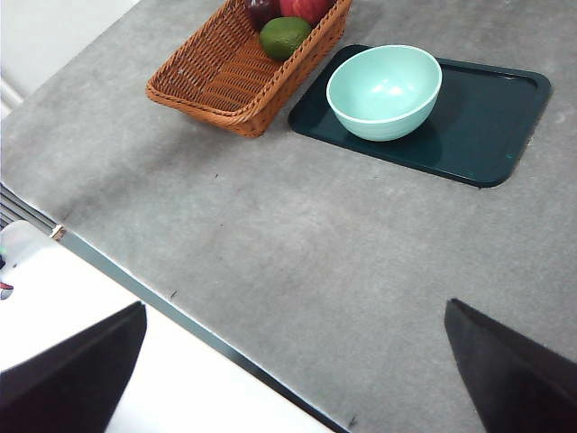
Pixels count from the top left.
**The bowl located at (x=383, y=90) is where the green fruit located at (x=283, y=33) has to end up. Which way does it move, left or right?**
right

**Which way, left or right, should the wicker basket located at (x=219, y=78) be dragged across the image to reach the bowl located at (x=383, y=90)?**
right

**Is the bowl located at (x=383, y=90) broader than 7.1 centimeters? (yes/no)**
yes

